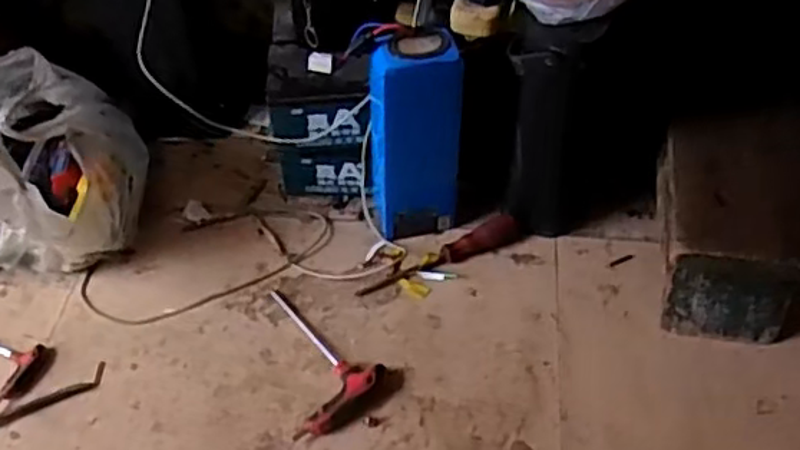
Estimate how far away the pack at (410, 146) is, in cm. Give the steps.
Endpoints: (423, 32), (421, 234)
Real size ~ 24.1 cm
Apparent size = sqrt((423 - 421)**2 + (234 - 32)**2) = 202 px
Focal length ~ 820 px
Depth = focal length * real size / apparent size = 820 * 24.1 / 202 = 97.8 cm
